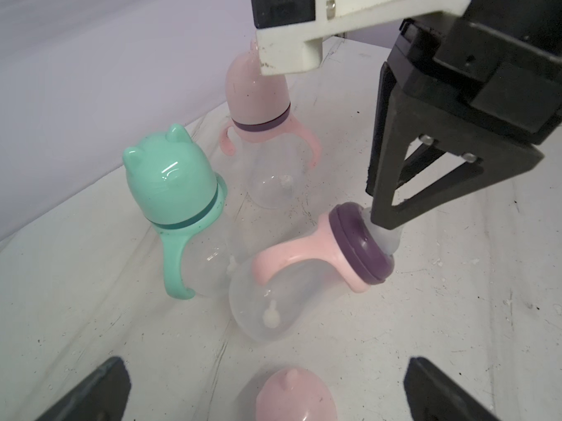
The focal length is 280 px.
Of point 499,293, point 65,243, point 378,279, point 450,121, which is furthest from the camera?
point 65,243

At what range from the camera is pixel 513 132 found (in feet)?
0.400

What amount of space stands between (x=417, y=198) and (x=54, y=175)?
1.858ft

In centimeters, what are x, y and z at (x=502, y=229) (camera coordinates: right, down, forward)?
(25.8, 2.1, 33.6)

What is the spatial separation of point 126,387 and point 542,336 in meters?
0.341

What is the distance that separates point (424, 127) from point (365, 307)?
217 mm

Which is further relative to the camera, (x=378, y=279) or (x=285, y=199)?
(x=285, y=199)

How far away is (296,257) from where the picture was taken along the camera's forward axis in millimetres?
205

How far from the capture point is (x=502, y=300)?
0.941 ft

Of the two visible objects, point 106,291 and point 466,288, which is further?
point 106,291

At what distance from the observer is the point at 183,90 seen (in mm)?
569

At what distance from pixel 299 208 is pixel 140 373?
26.1 centimetres

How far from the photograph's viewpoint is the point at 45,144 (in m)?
0.445

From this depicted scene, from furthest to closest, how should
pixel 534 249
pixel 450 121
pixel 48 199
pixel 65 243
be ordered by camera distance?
pixel 48 199
pixel 65 243
pixel 534 249
pixel 450 121

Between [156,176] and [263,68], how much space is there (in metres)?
0.109

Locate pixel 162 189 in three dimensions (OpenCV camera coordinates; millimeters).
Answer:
(-88, -15, 205)

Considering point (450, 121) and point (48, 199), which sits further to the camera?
point (48, 199)

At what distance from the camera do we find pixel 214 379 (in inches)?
10.66

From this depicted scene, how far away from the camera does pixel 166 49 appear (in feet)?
1.681

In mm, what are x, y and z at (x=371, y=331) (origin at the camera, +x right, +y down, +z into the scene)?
(90, 114, 282)

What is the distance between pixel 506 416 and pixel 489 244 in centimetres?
16.2

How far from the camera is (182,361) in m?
0.285

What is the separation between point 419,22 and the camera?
0.133 m
